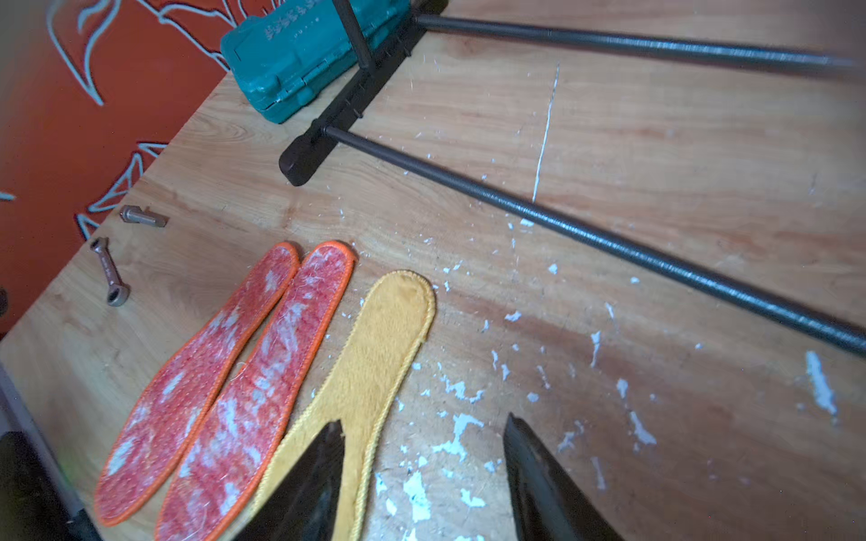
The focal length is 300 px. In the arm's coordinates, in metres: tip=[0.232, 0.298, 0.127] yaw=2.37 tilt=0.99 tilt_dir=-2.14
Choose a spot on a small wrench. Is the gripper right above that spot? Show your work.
Small wrench: pixel (118, 290)
Spot straight below the gripper: (479, 438)
Error right in the image ~ -0.401 m
Error up in the image ~ 0.137 m
Image right, in the arm's axes = (cos(yaw), sin(yaw)) = (cos(2.37), sin(2.37)) = (-0.717, 0.697)
Image up, in the arm's axes = (-sin(yaw), cos(yaw)) = (-0.697, -0.717)
Move = error right * image right + error up * image up = -0.401 * (-0.717, 0.697) + 0.137 * (-0.697, -0.717) = (0.192, -0.378) m
Target = tip + move = (0.232, 0.298) + (0.192, -0.378) = (0.424, -0.080) m
Length of the move = sqrt(0.192**2 + (-0.378)**2) = 0.424 m
Lined up (within 0.02 m)? 0.424 >= 0.02, so no
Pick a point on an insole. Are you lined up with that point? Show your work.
Insole: pixel (167, 415)
Spot straight below the gripper: (479, 438)
Error right in the image ~ -0.259 m
Error up in the image ~ 0.013 m
Image right, in the arm's axes = (cos(yaw), sin(yaw)) = (cos(2.37), sin(2.37)) = (-0.717, 0.697)
Image up, in the arm's axes = (-sin(yaw), cos(yaw)) = (-0.697, -0.717)
Move = error right * image right + error up * image up = -0.259 * (-0.717, 0.697) + 0.013 * (-0.697, -0.717) = (0.177, -0.190) m
Target = tip + move = (0.232, 0.298) + (0.177, -0.190) = (0.409, 0.108) m
Length of the move = sqrt(0.177**2 + (-0.190)**2) = 0.260 m
Lined up (within 0.02 m)? 0.260 >= 0.02, so no
